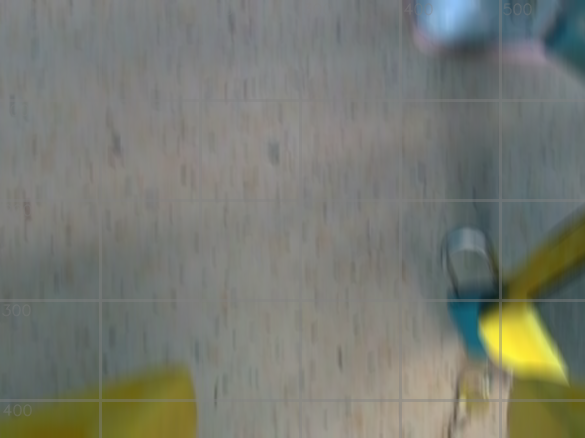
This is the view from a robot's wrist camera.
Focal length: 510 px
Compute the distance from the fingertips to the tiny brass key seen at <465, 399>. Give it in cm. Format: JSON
{"answer_cm": 13.1}

